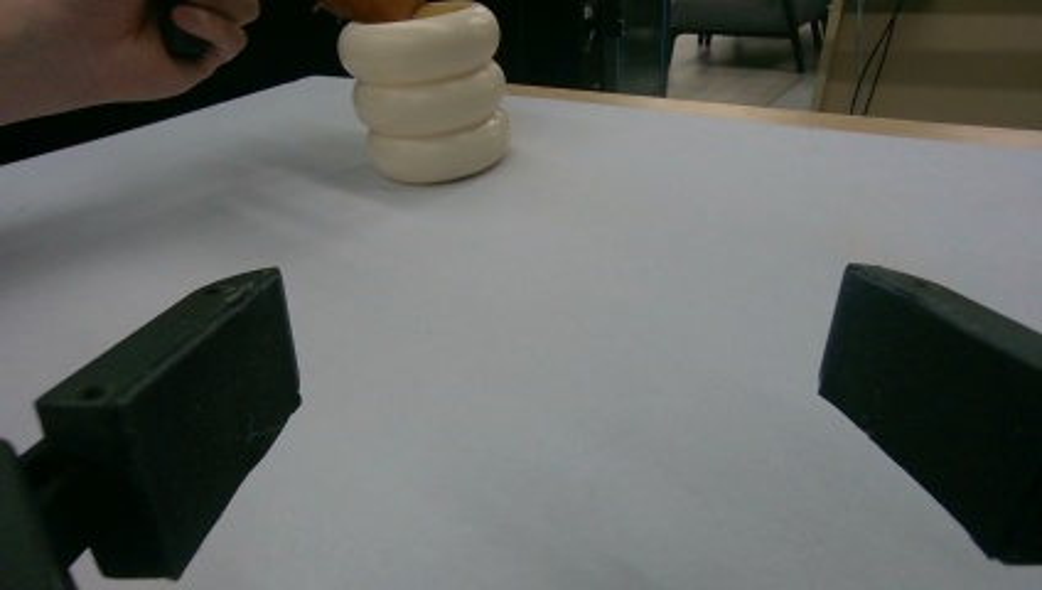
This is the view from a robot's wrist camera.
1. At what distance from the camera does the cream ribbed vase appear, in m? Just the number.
0.325
